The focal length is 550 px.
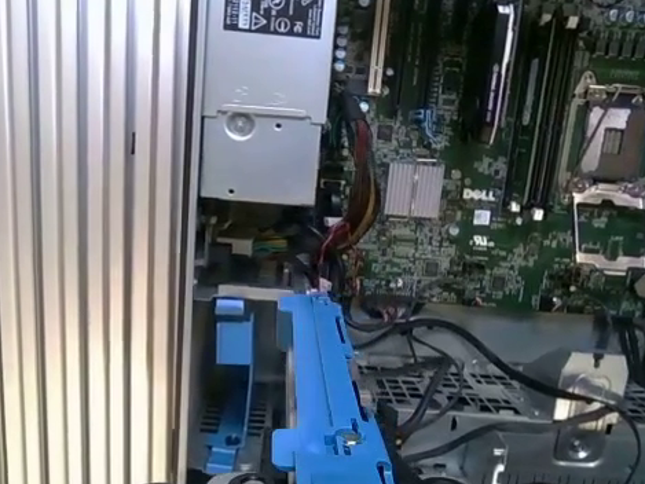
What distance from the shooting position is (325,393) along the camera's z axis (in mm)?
150

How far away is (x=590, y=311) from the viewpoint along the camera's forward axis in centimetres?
49.0

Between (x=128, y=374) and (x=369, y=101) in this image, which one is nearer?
(x=369, y=101)

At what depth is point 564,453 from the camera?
1.352 feet

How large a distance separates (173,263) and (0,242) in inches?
6.33

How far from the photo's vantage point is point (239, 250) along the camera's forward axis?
37.6 centimetres

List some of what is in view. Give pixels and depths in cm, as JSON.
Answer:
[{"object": "slats", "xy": [19, 220], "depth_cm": 47.8}]

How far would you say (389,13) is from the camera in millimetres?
439

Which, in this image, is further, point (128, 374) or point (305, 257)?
point (128, 374)

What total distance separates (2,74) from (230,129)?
290mm

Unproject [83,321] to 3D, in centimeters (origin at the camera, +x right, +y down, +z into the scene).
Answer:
(-22.6, 7.4, 49.5)

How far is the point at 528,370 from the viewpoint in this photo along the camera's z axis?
1.471 ft

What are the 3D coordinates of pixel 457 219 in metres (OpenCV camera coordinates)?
(0.112, -0.018, 0.470)

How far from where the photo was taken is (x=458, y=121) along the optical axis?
455 mm

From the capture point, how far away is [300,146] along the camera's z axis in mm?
306

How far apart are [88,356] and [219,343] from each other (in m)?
0.242

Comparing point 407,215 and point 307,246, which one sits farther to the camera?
point 407,215

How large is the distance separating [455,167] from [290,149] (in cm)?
20.2
